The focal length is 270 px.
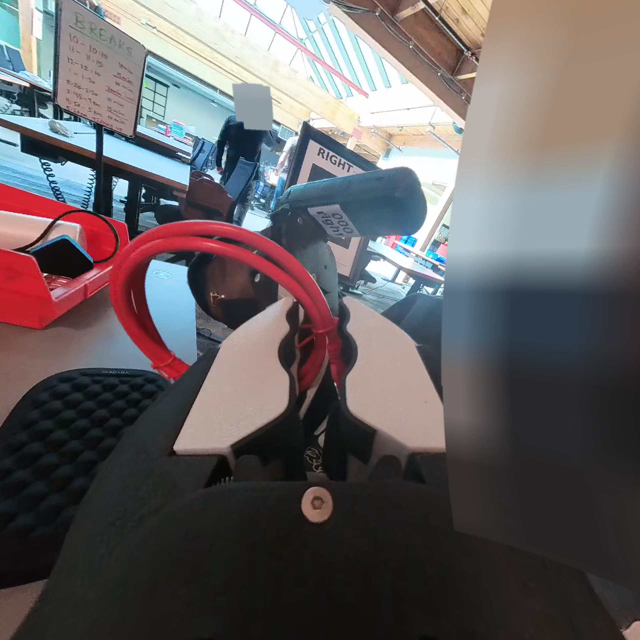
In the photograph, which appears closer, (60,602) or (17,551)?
(60,602)

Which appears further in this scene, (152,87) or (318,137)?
(152,87)

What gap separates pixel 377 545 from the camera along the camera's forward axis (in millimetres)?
44

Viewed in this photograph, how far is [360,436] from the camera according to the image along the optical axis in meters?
0.070

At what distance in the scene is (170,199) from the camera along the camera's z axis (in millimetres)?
2734

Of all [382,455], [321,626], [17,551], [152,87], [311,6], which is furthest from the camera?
[152,87]

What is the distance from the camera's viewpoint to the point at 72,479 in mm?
203

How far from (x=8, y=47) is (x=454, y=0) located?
5.809 metres

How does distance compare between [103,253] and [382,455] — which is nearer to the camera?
[382,455]

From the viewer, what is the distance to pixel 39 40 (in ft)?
13.835

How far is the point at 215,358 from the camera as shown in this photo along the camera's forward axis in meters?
0.089

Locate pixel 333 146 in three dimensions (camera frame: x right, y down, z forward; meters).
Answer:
(0.032, -0.406, 0.629)

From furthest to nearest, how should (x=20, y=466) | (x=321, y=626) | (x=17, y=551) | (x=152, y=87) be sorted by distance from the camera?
1. (x=152, y=87)
2. (x=20, y=466)
3. (x=17, y=551)
4. (x=321, y=626)

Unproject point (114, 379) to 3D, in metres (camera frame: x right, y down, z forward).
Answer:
(-0.221, 0.064, 0.289)

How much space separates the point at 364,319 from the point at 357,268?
0.613 meters

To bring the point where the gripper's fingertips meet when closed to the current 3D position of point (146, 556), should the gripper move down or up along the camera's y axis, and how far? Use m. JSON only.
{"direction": "down", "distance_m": 0.048}

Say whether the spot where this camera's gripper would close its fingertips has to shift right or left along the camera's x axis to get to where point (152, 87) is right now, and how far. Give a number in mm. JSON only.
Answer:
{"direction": "left", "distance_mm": 2951}

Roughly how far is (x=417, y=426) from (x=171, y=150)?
298.5 cm

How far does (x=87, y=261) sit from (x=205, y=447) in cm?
47.8

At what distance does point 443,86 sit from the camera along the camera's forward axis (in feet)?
13.126

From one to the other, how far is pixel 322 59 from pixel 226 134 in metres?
4.245

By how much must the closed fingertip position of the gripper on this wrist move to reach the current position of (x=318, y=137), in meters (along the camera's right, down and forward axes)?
(-0.003, -0.407, 0.469)

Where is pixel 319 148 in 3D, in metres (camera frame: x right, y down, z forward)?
(-0.001, -0.394, 0.618)

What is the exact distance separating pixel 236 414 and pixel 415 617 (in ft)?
0.168

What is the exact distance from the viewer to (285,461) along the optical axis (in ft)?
1.002

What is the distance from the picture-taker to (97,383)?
0.280 m

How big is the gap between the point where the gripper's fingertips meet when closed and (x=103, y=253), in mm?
511
